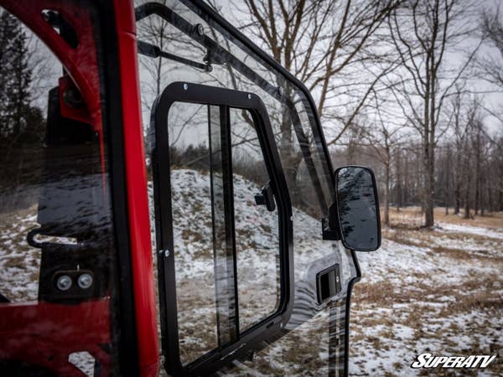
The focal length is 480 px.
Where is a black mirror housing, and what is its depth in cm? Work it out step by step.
Pixel: (356, 209)
Endpoints: (351, 166), (361, 250)
Size in the image = √((361 − 351)² + (250 − 166)²) = 85 px
Real size ≈ 21.6 cm
Depth = focal length × real size ÷ size in the image = 480 × 21.6 ÷ 85 = 122.0 cm
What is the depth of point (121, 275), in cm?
87.9
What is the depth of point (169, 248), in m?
0.96
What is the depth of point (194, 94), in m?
1.01
